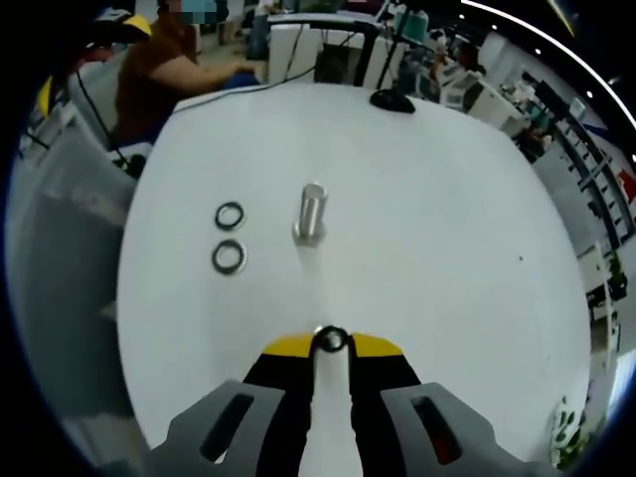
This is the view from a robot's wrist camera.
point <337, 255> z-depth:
8.1 inches.
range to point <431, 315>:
7.6 inches.
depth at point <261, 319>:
6.6 inches.
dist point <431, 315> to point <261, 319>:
6.6 inches.
